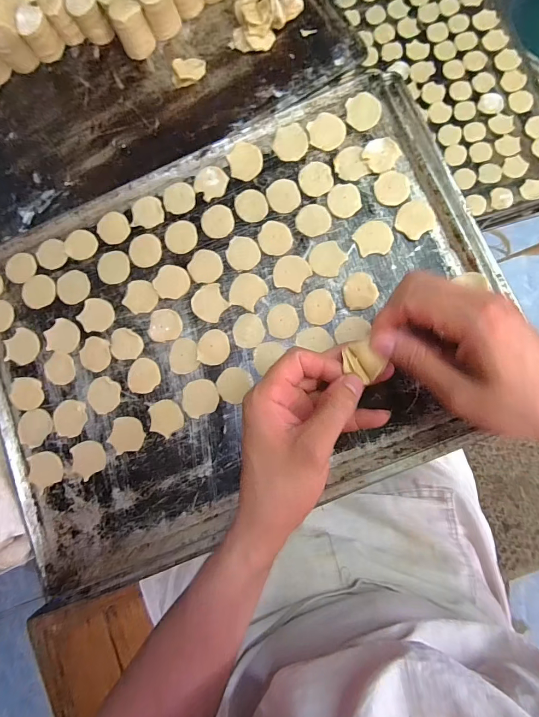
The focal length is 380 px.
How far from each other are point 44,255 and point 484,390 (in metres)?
0.396

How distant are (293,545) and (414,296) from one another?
0.317m

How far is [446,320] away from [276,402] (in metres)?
0.119

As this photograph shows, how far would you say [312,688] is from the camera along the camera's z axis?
0.815 ft

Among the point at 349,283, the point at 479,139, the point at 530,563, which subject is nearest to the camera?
the point at 349,283

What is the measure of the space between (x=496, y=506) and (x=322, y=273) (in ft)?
3.393

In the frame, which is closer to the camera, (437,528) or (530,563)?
(437,528)

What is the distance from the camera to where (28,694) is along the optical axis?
1180 millimetres

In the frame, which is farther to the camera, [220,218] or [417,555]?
[417,555]

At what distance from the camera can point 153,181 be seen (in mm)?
360

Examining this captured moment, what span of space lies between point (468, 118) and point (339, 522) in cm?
58.7

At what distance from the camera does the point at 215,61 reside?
408 mm

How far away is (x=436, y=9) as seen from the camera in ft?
1.855

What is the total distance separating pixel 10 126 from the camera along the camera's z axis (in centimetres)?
43.7

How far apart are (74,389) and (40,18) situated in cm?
40.3

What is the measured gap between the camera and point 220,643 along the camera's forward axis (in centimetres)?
27.5

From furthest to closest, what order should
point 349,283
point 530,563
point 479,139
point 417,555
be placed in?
point 530,563 → point 479,139 → point 417,555 → point 349,283

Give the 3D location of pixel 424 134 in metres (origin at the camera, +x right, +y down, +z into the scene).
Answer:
(0.141, -0.204, 0.337)

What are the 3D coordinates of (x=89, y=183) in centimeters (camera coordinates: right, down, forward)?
(-19.9, -19.5, 41.6)

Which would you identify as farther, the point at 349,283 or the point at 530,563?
the point at 530,563

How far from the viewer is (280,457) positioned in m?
0.241

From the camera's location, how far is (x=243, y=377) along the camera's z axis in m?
0.339

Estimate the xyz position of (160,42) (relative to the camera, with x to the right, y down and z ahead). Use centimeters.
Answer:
(-12.2, -35.6, 41.7)
